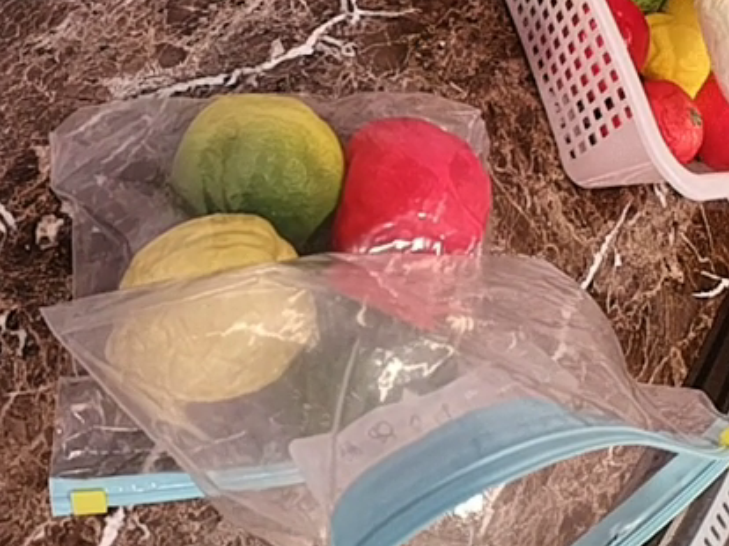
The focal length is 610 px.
From the viewpoint of this shot, is pixel (611, 103) under 10 centimetres away?
(1) No
(2) Yes
Answer: 1
From the viewpoint of this shot, is pixel (178, 101) under 20 centimetres away?
(1) Yes
(2) No
Answer: 2
From the viewpoint of this shot, is pixel (11, 486) under 30 centimetres away?
(1) No
(2) Yes
Answer: 2
From the viewpoint of this shot, is pixel (726, 317) under 90 centimetres away?
(1) Yes
(2) No
Answer: 1
From the viewpoint of this shot, is pixel (314, 66) under 18 centimetres away?
(1) No
(2) Yes
Answer: 1
